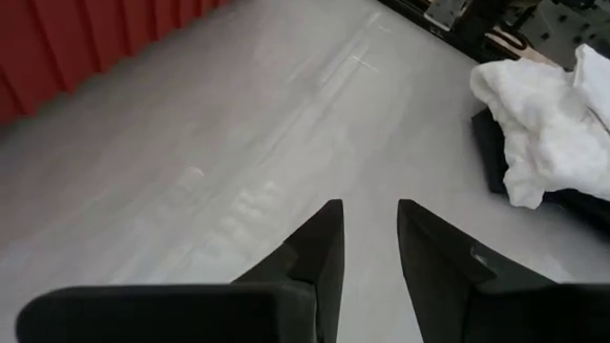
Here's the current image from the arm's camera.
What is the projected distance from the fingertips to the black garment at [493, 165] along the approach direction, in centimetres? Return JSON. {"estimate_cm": 29.3}
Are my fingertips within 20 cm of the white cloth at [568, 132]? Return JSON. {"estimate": false}
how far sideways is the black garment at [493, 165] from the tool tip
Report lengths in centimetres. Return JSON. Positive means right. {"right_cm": 17.9}
